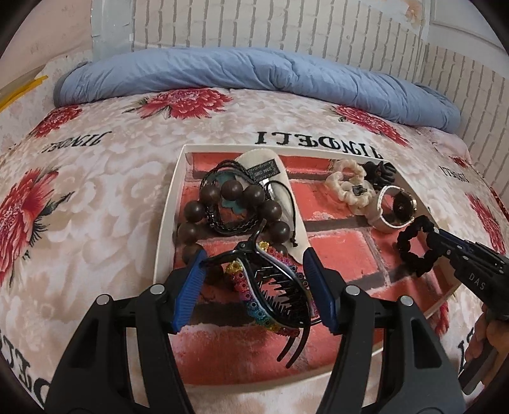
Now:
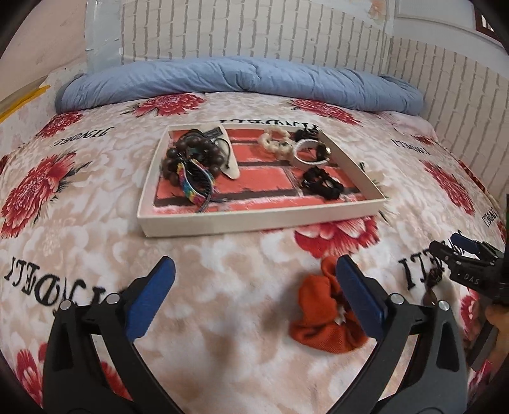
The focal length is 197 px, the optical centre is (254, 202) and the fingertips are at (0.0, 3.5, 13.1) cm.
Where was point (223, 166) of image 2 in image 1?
[288, 241]
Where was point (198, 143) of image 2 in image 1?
[242, 194]
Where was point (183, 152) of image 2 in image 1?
[214, 210]
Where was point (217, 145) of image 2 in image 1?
[273, 196]
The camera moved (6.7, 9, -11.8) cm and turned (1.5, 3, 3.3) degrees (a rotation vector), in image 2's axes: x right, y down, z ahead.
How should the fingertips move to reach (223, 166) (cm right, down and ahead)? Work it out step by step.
Same point in image 1: (288, 241)
Lens distortion: small
Corrected for the turn = (288, 241) rotated by (-1.5, -3, -3.3) degrees = (280, 244)
Shift in y = 244 − 166 = 78 px
Pixels from centre = 244 − 202 = 42 px
Depth = (focal length × move down − pixels from centre × move ahead) / shift = (197 × 9 − 42 × (-11.8)) / 78 = (1773 − (-495.6)) / 78 = 2268.6 / 78 = 29.1 cm
Right of the camera ≈ -4.6 cm
Down from the camera ≈ -5.5 cm
From the fingertips = (right, down, depth) − fingertips = (-4.6, -5.5, 29.1) − (0.0, 3.5, 13.1) = (-4.6, -9.0, 16.0) cm
If I closed now, would that point be between the fingertips? no
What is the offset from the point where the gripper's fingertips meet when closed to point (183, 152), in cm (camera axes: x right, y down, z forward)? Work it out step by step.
Same point in image 1: (214, 210)
Lens distortion: small
Corrected for the turn = (214, 210) rotated by (-1.5, -3, -3.3) degrees = (204, 218)
Shift in y = 218 − 152 = 66 px
Pixels from centre = 218 − 202 = 16 px
Depth = (focal length × move down − pixels from centre × move ahead) / shift = (197 × 9 − 16 × (-11.8)) / 66 = (1773 − (-188.8)) / 66 = 1961.8 / 66 = 29.7 cm
Right of the camera ≈ -11.6 cm
Down from the camera ≈ -8.1 cm
From the fingertips = (right, down, depth) − fingertips = (-11.6, -8.1, 29.7) − (0.0, 3.5, 13.1) = (-11.6, -11.6, 16.6) cm
If I closed now, would that point be between the fingertips? no
